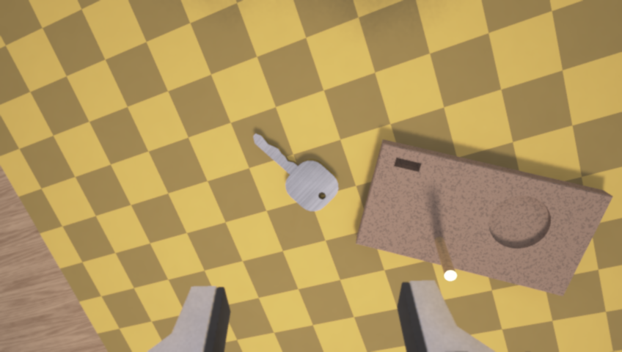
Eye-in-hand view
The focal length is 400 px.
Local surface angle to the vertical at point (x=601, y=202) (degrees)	90
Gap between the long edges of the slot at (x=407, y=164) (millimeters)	4
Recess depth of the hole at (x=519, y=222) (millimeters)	3
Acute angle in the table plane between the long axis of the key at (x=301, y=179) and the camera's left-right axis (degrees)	41
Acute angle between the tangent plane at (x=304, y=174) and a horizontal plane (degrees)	0
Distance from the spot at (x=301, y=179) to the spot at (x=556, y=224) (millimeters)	124
